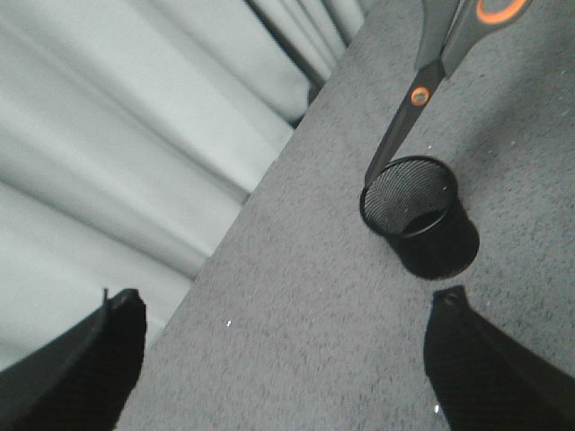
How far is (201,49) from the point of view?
54.4 cm

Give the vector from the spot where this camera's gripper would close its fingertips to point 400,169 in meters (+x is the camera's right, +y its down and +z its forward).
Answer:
(0.107, -0.060, 0.304)

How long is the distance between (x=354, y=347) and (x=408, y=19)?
0.512 meters

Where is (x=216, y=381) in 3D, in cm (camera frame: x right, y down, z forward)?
(-8.1, 20.7, 50.4)

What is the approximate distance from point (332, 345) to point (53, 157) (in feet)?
1.130

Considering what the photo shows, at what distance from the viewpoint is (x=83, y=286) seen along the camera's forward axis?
0.487 m

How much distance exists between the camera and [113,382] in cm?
9.6

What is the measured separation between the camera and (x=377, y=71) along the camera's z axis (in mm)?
665

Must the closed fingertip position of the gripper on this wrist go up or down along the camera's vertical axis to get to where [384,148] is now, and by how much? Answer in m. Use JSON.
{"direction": "up", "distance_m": 0.068}

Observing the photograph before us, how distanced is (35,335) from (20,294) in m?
0.070

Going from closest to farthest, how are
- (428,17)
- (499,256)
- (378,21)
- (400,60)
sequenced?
(428,17), (499,256), (400,60), (378,21)

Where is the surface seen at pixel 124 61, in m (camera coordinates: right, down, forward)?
(-0.180, -0.150, 0.491)

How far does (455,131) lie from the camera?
1.740ft

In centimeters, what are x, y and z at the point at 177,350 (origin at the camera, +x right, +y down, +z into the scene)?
(-13.9, 19.2, 55.9)

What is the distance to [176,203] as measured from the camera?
0.563 meters

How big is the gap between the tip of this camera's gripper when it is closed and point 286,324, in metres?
0.398

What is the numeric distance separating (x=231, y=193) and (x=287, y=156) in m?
0.101

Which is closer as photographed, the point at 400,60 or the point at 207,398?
the point at 207,398

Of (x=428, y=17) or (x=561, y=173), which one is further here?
(x=561, y=173)

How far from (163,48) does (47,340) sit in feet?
1.187

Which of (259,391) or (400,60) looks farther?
(400,60)

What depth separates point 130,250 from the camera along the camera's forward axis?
21.34 inches

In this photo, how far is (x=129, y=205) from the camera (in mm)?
523

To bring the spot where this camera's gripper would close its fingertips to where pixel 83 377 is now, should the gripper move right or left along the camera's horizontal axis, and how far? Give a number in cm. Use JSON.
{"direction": "left", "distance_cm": 3.7}

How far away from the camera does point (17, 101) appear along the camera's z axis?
41.3 centimetres

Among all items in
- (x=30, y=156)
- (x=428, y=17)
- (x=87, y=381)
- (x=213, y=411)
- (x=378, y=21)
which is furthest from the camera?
(x=378, y=21)

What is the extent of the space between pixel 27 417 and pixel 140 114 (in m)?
0.514
